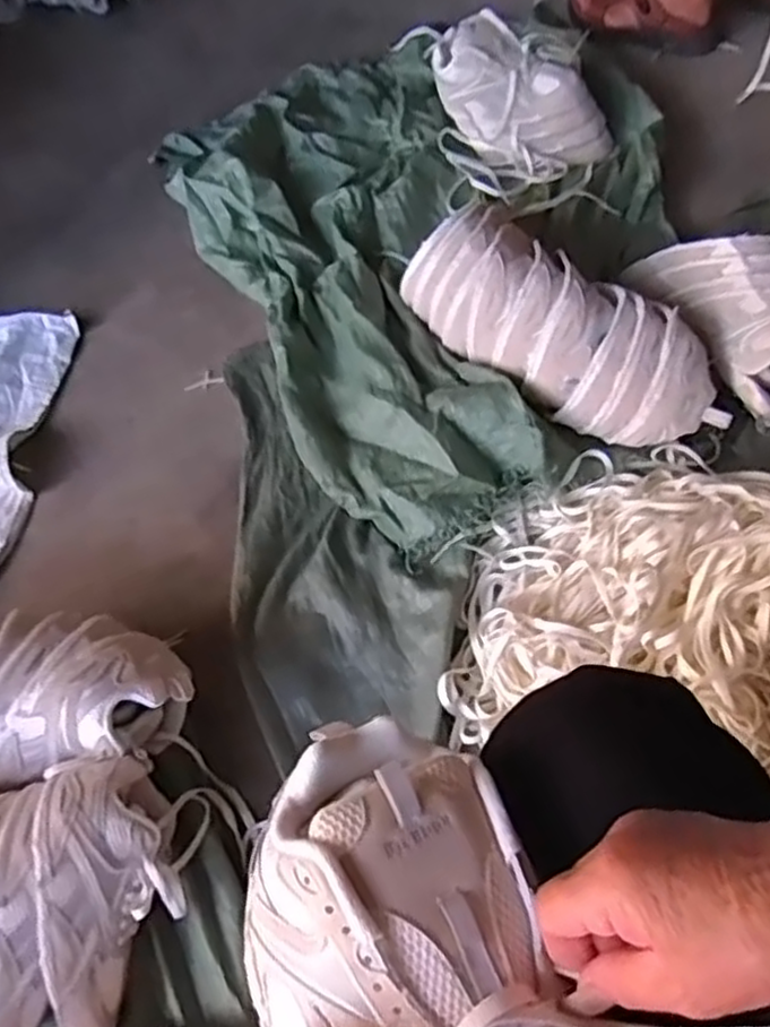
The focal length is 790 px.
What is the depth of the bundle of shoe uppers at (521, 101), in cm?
120.2
